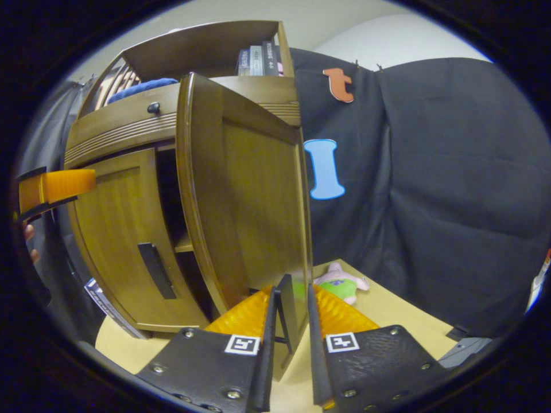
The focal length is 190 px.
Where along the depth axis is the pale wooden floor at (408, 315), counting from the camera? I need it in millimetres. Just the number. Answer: 357
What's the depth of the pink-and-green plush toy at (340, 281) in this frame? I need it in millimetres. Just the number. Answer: 533
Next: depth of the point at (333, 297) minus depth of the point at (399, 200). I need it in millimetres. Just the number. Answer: -753
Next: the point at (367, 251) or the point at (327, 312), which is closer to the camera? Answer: point at (327, 312)
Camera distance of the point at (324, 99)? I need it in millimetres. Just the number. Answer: 731
